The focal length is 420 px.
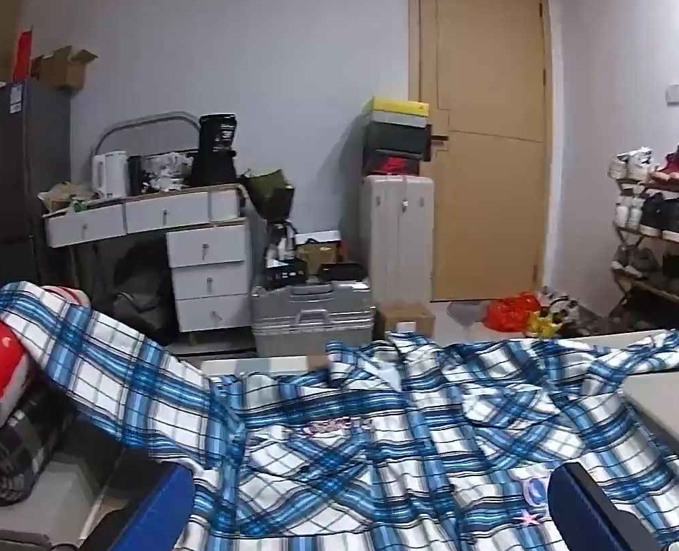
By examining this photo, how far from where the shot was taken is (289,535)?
31.5 cm

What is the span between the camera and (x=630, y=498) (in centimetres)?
30.8

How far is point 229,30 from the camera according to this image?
1.908m

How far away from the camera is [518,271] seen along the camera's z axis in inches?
96.92

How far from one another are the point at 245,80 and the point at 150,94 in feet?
1.687

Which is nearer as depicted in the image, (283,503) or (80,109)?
(283,503)

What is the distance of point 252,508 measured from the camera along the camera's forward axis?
34.9 cm

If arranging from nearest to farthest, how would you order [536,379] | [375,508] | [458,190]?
[375,508] < [536,379] < [458,190]

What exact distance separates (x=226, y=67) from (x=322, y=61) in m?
0.501

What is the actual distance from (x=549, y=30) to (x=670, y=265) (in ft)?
5.752

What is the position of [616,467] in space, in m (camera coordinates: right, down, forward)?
(0.315, 0.207, 0.358)

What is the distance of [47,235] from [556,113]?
2.883 meters

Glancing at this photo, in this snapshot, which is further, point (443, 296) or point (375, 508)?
point (443, 296)

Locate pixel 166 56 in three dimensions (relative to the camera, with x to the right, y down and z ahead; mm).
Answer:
(-932, -1216, 1887)

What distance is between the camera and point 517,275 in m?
2.469

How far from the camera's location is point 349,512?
338 millimetres

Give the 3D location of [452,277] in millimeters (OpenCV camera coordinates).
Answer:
(663, 5, 2408)

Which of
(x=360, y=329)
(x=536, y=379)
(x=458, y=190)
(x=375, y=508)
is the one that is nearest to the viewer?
(x=375, y=508)

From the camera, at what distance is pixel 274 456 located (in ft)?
1.402

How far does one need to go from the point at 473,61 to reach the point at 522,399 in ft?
7.295

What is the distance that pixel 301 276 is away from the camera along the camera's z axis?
63.47 inches

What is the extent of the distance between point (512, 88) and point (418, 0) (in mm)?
762
